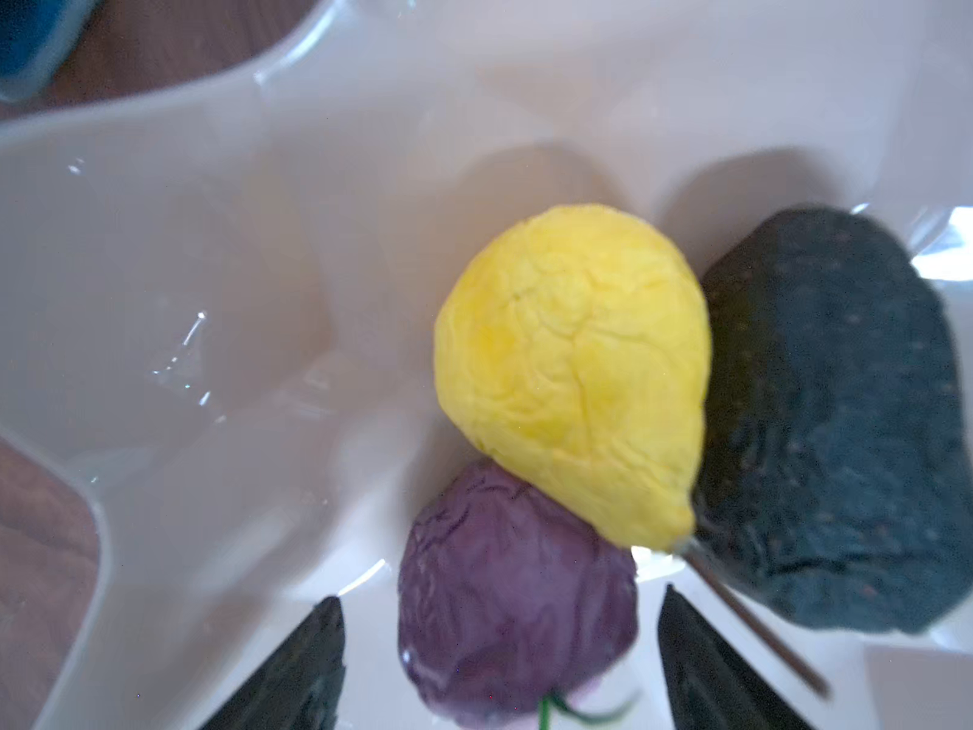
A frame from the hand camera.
Operator: Determine the vertical component, in the gripper camera image, of the purple fruit located at x=514, y=601's offset from the gripper's pointing line.
Robot: Up by 14 mm.
Operator: Distance and direction, both horizontal and vertical, from the gripper's aim to the black avocado located at x=834, y=429?
Robot: Right by 58 mm, up by 47 mm.
